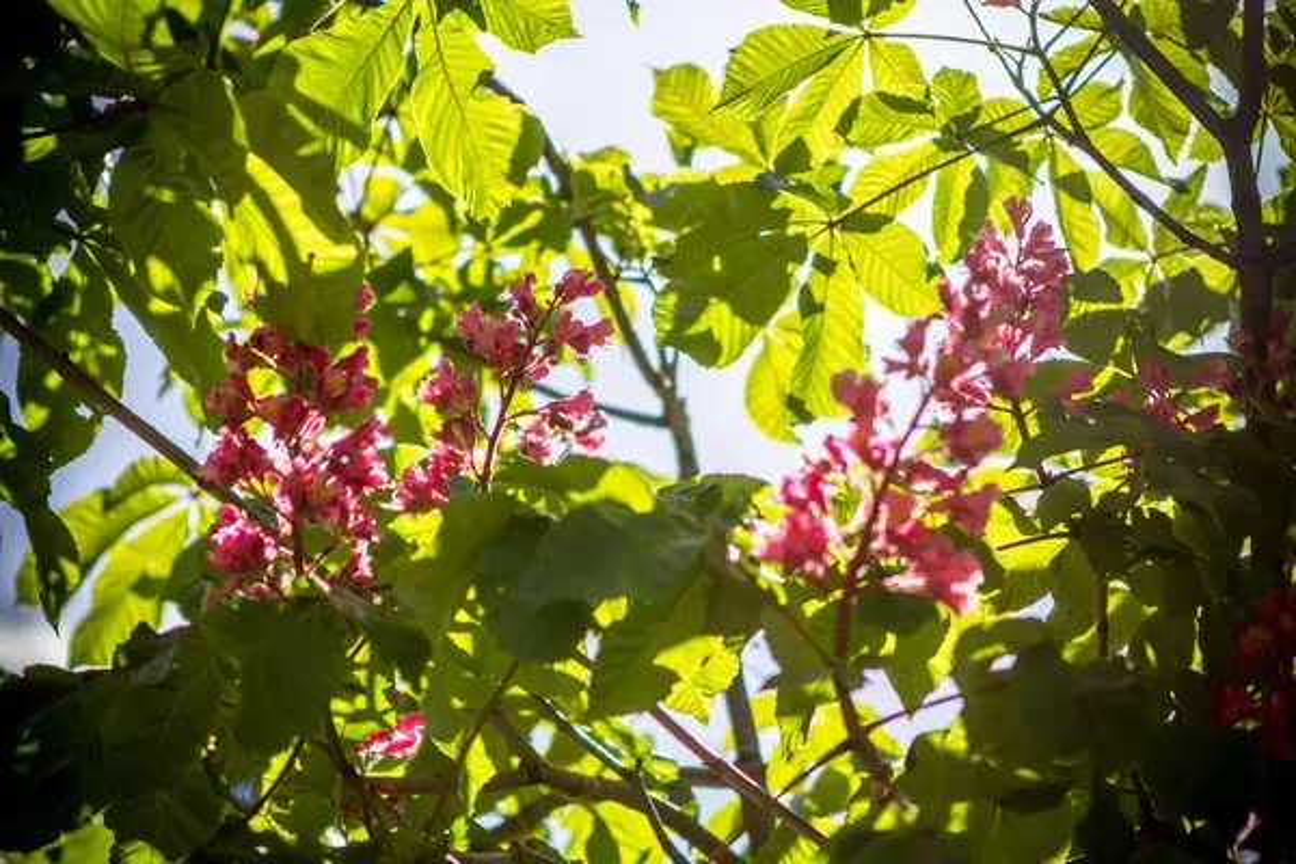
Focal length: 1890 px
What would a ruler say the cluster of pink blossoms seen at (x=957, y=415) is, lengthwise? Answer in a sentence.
Physically, the cluster of pink blossoms seen at (x=957, y=415) is about 17.8 cm in length.
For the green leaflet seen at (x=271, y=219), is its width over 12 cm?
no
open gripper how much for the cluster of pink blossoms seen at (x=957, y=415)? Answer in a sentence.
The width of the cluster of pink blossoms seen at (x=957, y=415) is 8.3 cm.
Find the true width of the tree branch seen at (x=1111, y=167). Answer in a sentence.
The true width of the tree branch seen at (x=1111, y=167) is 0.7 cm.
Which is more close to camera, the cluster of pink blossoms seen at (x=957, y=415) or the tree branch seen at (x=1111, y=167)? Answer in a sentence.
Between the tree branch seen at (x=1111, y=167) and the cluster of pink blossoms seen at (x=957, y=415), the nearer to the camera turns out to be the cluster of pink blossoms.
